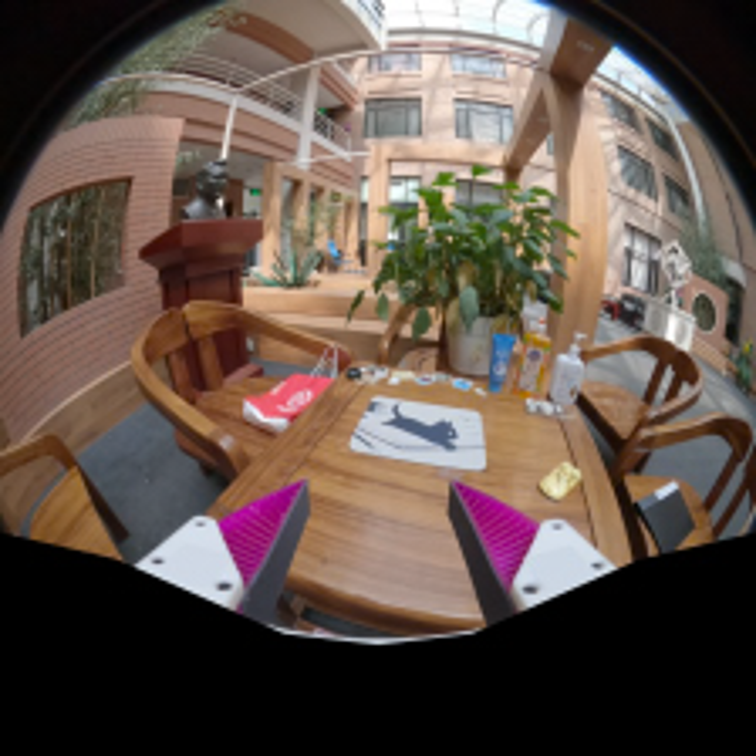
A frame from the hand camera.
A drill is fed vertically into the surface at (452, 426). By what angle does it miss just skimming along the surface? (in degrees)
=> 88 deg
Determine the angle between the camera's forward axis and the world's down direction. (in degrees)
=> 63 deg
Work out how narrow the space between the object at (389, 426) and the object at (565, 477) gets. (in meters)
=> 0.113 m
